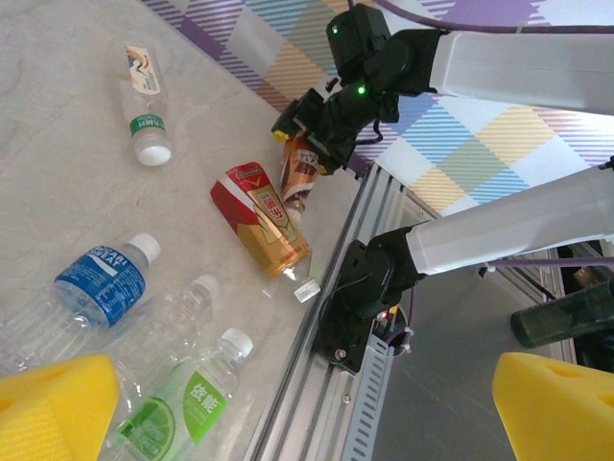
Question: does point (530, 124) exceed 140 cm in distance from the camera
Return a boolean.
Answer: false

Question: How far away from the viewer does point (523, 140) sit?
Answer: 62.2 cm

Question: Depth of point (544, 363) from the viewer?
Answer: 8.1 cm

Question: Is it the case that point (300, 323) lies farther from the camera than point (165, 436)? Return a boolean.
Answer: true

Question: Point (156, 248) — depth?
Answer: 38.0 cm

Question: How much distance separates the camera from point (340, 182)?
Answer: 65.9 cm

